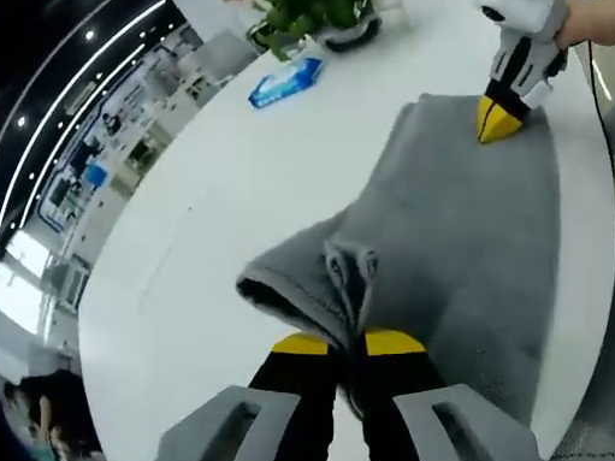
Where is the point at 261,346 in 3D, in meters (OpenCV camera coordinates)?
(-0.048, 0.113, 0.232)

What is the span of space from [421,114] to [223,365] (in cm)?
37.6

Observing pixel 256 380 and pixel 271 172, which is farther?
pixel 271 172

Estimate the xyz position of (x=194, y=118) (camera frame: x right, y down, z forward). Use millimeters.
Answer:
(-476, -444, 899)

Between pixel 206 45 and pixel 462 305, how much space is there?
2.313 m

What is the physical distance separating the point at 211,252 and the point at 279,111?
31.6 cm

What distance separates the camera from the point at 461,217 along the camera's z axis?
18.8 centimetres

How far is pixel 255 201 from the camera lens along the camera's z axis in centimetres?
35.5

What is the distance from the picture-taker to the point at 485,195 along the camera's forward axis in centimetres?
18.4

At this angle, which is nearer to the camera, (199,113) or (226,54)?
(199,113)

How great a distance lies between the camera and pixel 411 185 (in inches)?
9.09

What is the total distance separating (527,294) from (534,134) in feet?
0.592

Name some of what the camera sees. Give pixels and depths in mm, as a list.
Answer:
- grey towel (453,241): 182 mm
- white table (212,205): 418 mm
- blue packet (285,82): 489 mm

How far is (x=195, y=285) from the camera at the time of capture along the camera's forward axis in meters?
0.333

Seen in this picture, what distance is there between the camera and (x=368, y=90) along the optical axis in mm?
369

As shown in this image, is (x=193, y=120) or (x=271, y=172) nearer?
(x=271, y=172)

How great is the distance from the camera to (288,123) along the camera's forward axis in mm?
435

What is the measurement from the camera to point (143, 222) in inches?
23.32
